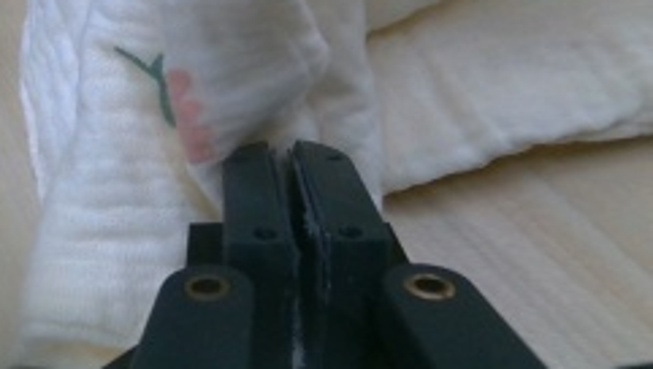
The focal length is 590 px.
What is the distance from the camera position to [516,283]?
11.3 centimetres

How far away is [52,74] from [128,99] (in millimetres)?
31

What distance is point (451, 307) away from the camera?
0.226 ft

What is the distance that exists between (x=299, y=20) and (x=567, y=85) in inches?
2.71

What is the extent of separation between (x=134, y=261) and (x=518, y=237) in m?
0.07

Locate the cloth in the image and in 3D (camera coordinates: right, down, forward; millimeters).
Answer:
(199,36), at (-20, -23, 89)

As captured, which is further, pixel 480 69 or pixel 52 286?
pixel 480 69

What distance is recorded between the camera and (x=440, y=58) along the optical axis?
5.51 inches

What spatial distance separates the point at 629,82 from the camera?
0.13m

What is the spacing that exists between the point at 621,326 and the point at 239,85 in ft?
0.25

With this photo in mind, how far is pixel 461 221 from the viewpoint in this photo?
0.12m

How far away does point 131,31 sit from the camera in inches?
3.94

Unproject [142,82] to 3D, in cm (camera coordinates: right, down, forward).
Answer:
(-3.3, -1.8, 10.1)

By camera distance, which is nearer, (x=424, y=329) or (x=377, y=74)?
(x=424, y=329)

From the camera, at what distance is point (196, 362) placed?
0.06 meters

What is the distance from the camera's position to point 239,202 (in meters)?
0.09

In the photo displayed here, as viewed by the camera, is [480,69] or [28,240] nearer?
[28,240]

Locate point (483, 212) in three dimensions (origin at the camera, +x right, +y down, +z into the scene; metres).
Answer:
(0.030, 0.005, 0.120)
